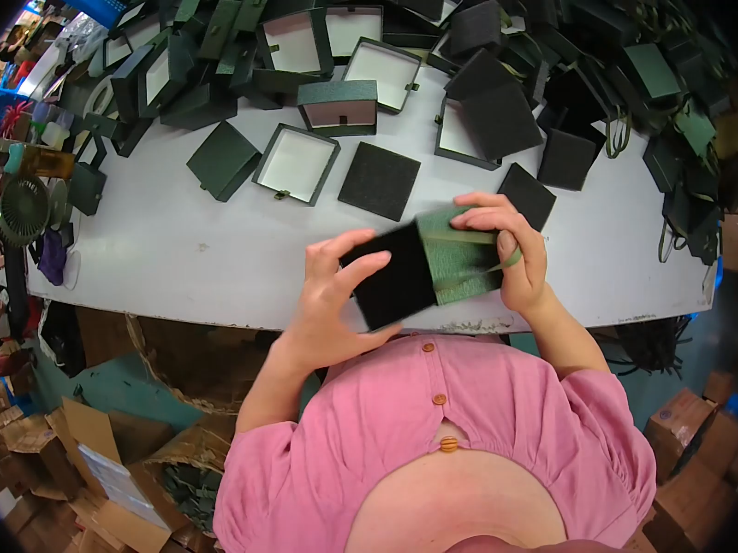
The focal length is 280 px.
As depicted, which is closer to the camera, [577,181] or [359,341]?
[359,341]

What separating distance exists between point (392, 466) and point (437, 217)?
0.227 metres

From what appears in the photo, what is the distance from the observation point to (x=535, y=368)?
0.806ft

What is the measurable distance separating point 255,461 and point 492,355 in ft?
0.833

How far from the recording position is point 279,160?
1.151 ft

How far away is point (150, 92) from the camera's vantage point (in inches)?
9.67

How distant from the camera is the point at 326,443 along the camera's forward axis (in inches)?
8.28

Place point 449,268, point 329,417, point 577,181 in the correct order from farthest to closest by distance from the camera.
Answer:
point 577,181, point 449,268, point 329,417

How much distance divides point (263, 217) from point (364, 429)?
0.293 meters

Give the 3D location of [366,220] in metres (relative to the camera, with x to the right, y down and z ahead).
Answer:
(-0.004, -0.071, 0.355)

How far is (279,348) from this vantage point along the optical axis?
0.937 ft

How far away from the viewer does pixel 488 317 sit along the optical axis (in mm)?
375

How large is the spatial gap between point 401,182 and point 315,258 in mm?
159

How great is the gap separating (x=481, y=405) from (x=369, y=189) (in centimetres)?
27.7

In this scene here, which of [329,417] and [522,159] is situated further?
[522,159]

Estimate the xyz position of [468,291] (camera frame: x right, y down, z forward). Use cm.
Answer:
(10.0, 1.5, 27.2)

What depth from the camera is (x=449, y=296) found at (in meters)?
0.270

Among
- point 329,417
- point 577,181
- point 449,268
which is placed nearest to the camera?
point 329,417

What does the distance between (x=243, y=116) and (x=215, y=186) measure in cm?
12.3

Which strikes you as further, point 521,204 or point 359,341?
point 521,204

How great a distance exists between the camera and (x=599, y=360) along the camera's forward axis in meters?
0.274

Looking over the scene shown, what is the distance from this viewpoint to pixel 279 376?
0.280 meters

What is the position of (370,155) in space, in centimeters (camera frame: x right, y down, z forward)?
(0.2, -15.4, 33.9)
